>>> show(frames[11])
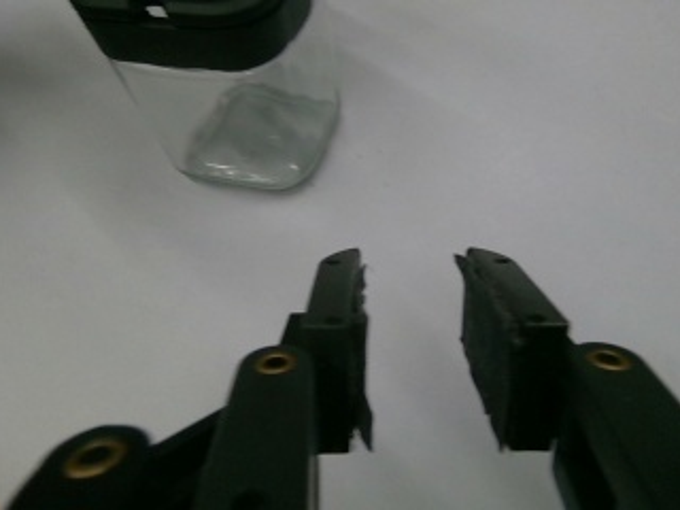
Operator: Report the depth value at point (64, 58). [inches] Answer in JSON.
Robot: {"result_in": 11.4}
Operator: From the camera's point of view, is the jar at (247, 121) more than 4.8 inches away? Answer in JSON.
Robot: {"result": true}
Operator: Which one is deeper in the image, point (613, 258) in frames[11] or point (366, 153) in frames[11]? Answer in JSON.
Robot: {"result": "point (366, 153) in frames[11]"}
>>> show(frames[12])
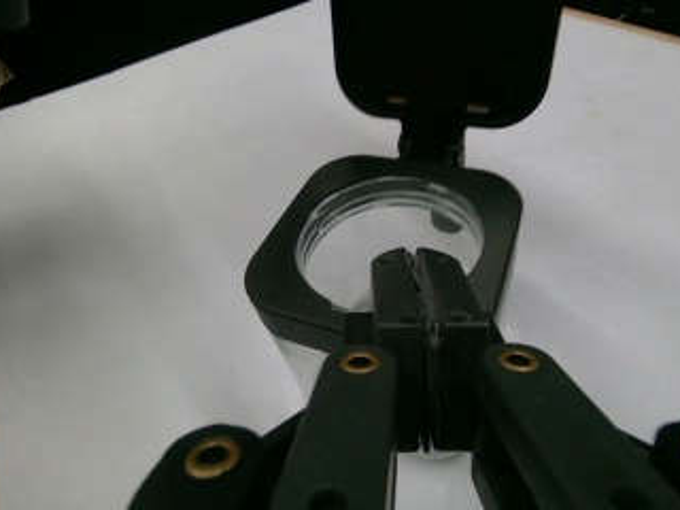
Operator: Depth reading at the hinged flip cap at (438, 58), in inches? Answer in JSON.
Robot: {"result_in": 5.6}
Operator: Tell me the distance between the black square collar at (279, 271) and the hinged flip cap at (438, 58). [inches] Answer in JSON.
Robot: {"result_in": 3.2}
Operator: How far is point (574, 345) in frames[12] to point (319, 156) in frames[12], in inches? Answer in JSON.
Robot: {"result_in": 7.7}
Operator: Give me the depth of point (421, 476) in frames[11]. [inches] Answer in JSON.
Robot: {"result_in": 5.7}
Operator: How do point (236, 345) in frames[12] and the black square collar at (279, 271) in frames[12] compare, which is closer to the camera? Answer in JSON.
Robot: {"result": "black square collar at (279, 271) in frames[12]"}
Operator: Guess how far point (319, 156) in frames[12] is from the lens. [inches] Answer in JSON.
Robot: {"result_in": 12.3}
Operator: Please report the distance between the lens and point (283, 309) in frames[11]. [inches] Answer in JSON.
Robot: {"result_in": 7.2}
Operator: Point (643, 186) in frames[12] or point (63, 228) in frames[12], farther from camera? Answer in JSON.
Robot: {"result": "point (63, 228) in frames[12]"}
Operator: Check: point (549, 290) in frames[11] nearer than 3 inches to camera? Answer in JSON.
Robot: {"result": false}
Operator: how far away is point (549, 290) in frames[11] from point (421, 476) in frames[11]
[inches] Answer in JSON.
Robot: {"result_in": 3.3}
